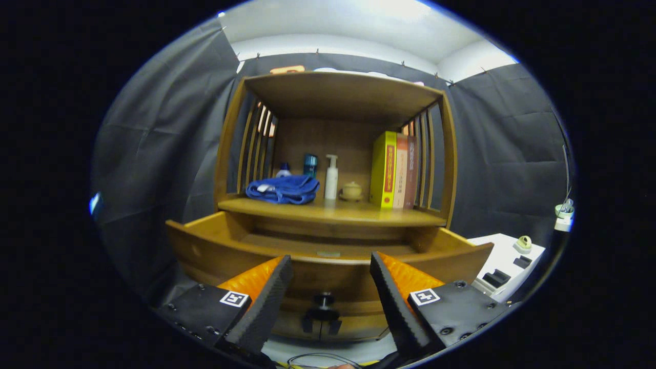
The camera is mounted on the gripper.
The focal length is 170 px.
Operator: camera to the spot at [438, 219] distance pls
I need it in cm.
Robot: Its depth is about 36.5 cm.
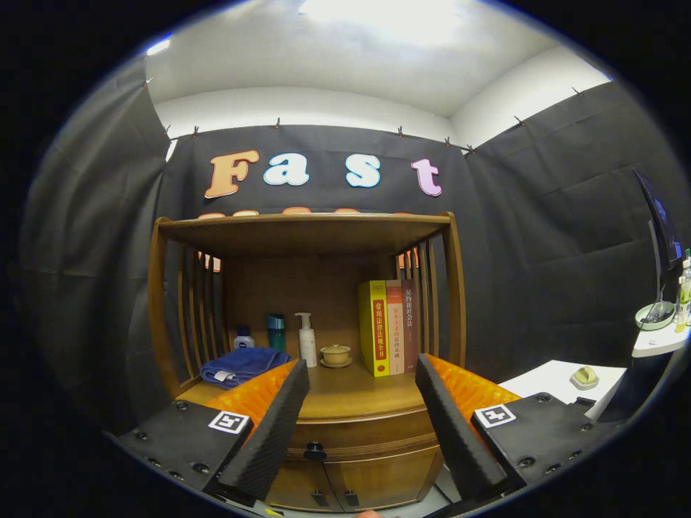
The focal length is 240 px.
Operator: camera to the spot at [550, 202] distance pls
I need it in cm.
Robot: Its depth is about 110.1 cm.
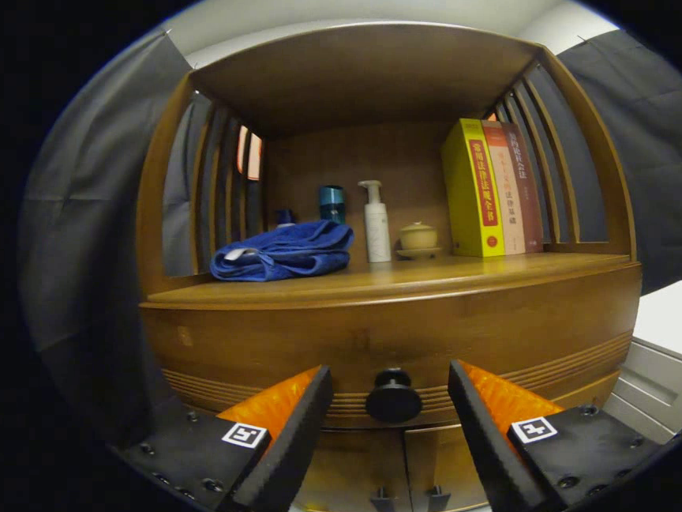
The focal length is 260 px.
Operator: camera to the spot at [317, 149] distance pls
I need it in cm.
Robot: Its depth is about 65.9 cm.
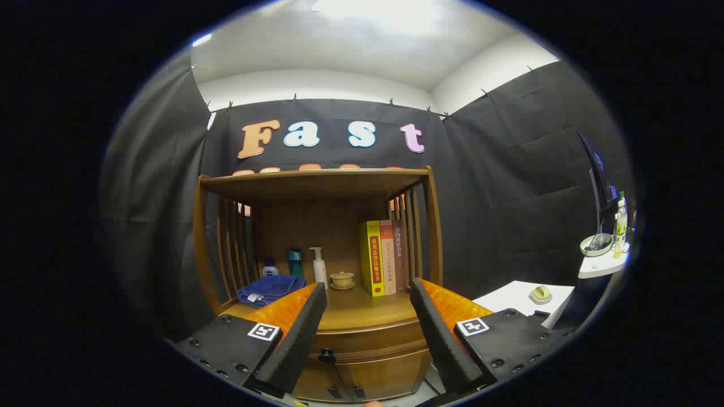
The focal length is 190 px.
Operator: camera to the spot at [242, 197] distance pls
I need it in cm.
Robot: Its depth is about 54.3 cm.
